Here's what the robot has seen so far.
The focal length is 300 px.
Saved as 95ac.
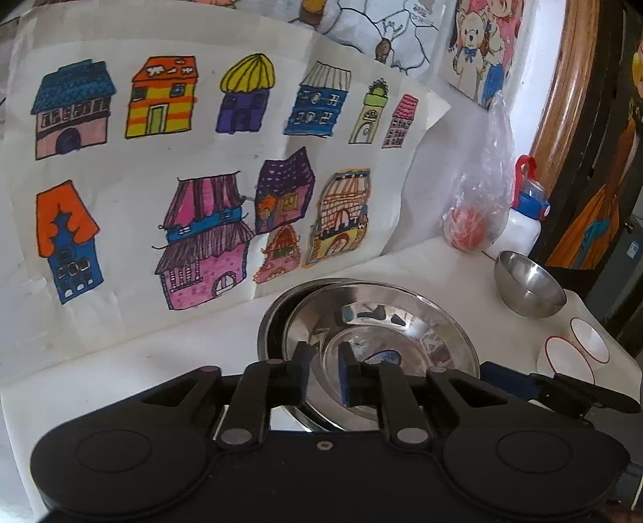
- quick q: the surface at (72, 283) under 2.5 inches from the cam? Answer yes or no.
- no
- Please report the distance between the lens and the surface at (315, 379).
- Looks like 7.5 inches.
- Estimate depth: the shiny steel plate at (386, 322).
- The shiny steel plate at (386, 322) sits about 10.4 inches away.
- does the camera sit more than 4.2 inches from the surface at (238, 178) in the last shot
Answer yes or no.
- yes
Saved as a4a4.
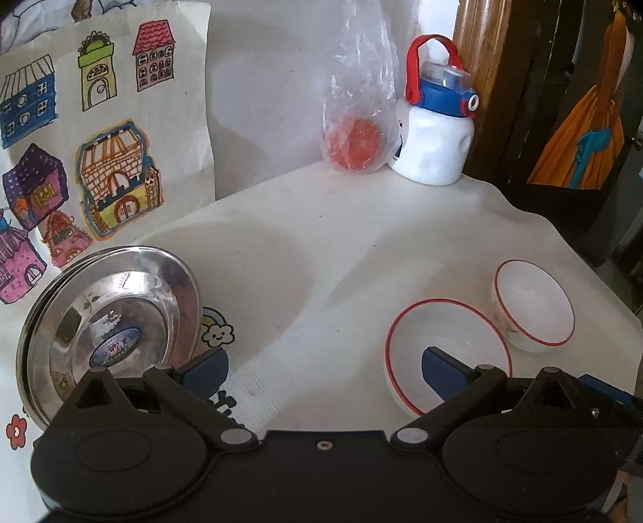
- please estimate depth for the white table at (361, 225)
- That's 11.6 inches.
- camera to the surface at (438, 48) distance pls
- Estimated at 11.9 inches.
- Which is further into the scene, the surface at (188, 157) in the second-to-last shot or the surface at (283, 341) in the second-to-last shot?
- The surface at (283, 341) in the second-to-last shot is further away.
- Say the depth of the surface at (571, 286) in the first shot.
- 36.8 inches.
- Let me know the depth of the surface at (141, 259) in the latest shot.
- That's 8.1 inches.
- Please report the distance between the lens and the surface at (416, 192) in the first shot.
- Estimated at 14.8 inches.
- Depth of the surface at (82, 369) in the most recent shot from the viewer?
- It's about 6.2 inches away.
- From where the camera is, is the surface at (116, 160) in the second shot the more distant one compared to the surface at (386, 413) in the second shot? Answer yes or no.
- yes
